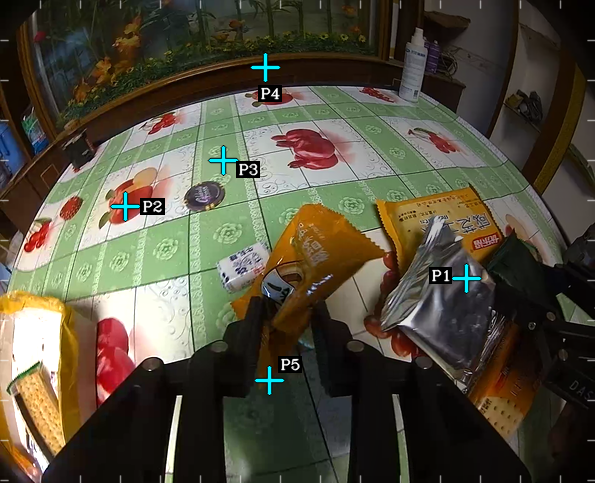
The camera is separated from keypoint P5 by 106 millimetres.
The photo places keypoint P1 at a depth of 94 millimetres.
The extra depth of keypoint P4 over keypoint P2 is 611 millimetres.
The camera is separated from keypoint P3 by 229 millimetres.
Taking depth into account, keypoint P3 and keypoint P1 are 239 millimetres apart.
